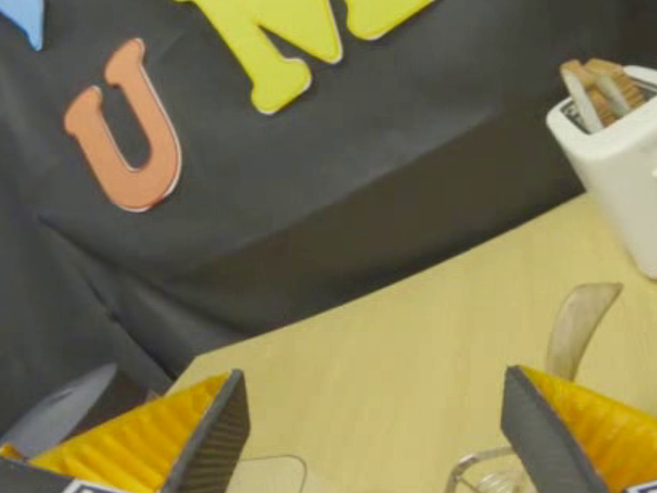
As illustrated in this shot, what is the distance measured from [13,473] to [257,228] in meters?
0.781

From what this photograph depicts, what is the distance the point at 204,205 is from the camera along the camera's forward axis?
0.894m

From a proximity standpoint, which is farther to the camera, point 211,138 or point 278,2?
point 211,138

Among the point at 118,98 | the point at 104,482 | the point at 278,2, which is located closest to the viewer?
the point at 104,482

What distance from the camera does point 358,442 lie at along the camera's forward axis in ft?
1.633

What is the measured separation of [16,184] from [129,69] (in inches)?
22.55

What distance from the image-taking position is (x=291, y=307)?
37.30 inches

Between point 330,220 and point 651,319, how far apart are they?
50.3cm

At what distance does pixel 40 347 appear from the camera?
1183mm

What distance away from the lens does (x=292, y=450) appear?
55.6 cm

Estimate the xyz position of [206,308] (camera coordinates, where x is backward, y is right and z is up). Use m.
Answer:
(-1.056, -0.249, -0.147)

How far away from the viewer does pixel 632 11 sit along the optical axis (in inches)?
18.03

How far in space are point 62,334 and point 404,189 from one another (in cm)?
98.6

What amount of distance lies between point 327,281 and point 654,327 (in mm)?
574

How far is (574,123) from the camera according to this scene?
18.08 inches

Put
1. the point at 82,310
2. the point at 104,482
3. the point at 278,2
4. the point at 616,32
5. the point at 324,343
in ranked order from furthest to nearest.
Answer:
the point at 82,310
the point at 324,343
the point at 278,2
the point at 616,32
the point at 104,482

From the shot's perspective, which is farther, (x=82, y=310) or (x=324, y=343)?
(x=82, y=310)

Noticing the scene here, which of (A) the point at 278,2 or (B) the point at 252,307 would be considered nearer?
(A) the point at 278,2

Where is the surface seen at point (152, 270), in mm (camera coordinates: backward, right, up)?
(-1053, -365, -62)

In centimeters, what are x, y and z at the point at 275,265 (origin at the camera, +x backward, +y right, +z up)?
(-89.2, -9.0, -3.7)

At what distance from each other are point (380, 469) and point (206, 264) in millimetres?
616

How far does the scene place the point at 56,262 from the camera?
1.195 m

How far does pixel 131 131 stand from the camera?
927mm
